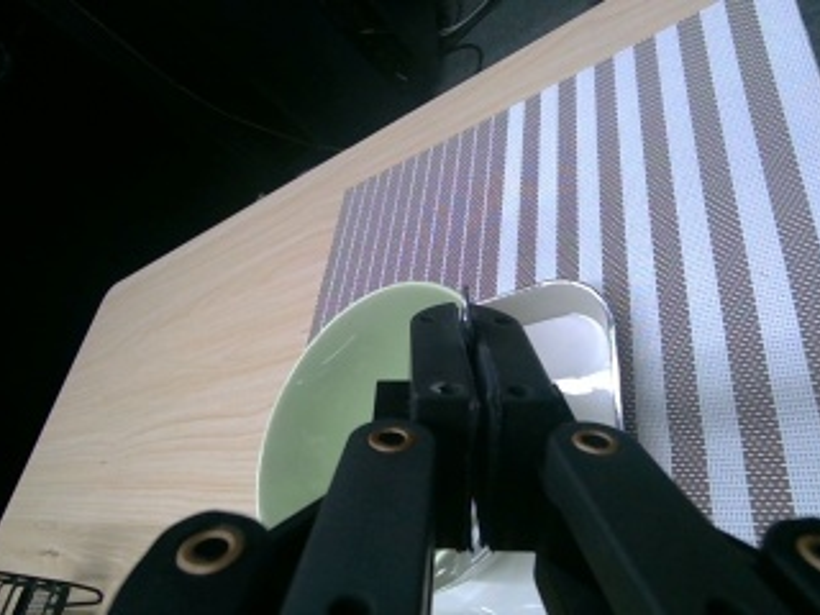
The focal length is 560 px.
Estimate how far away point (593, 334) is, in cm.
23.7
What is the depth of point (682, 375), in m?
0.207
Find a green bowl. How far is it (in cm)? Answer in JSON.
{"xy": [354, 357], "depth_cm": 25.1}
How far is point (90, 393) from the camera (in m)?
0.630
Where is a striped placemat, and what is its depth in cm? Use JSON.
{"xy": [654, 185], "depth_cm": 25.5}
